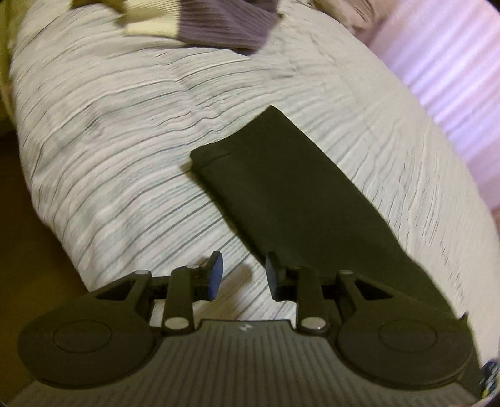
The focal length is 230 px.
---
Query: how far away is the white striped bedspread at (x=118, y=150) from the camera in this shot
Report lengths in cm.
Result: 18.6 cm
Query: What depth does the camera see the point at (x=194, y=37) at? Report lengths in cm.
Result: 27.7 cm
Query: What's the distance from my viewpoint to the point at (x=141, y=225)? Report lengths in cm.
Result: 16.7 cm
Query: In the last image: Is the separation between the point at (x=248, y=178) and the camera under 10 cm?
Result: Nope
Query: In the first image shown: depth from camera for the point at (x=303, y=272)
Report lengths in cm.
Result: 9.8 cm
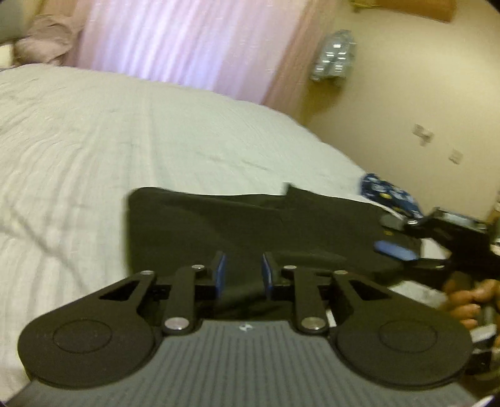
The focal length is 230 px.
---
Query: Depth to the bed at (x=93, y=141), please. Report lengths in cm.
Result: 40.4 cm
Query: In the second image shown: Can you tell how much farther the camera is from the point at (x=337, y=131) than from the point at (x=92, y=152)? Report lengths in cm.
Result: 175.2 cm
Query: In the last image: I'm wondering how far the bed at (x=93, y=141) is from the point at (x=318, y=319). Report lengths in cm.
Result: 50.6 cm
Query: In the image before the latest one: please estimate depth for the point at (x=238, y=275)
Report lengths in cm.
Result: 18.1 cm
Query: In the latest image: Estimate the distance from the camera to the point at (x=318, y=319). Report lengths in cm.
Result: 6.2 cm
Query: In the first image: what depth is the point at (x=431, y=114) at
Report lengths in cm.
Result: 124.8 cm
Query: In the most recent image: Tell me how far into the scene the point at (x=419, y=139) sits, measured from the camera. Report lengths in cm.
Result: 142.6 cm
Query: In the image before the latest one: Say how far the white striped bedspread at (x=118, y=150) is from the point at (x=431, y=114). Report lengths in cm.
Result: 194.9 cm
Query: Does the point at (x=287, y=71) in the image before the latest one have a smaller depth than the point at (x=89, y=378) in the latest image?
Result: Nope
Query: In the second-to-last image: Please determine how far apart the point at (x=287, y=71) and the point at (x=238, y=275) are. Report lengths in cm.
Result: 37.7 cm
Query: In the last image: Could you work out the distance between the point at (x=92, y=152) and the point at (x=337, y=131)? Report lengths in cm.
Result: 220.4 cm
